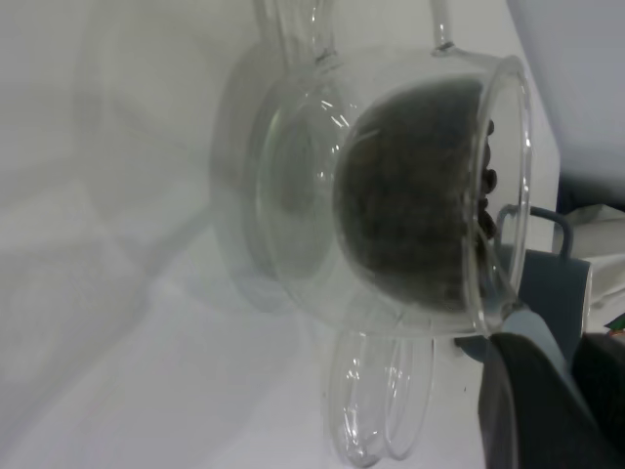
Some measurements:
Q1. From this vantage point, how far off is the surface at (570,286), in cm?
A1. 41.1 cm or so.

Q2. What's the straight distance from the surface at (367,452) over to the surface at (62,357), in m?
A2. approx 0.224 m

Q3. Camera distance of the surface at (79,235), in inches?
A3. The camera is 6.0 in from the surface at (79,235).

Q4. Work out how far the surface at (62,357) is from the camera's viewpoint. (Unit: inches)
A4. It's 5.9 in away.

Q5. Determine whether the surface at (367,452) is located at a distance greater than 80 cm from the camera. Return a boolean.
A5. false

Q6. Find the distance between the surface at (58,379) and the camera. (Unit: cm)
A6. Close to 14.9 cm.

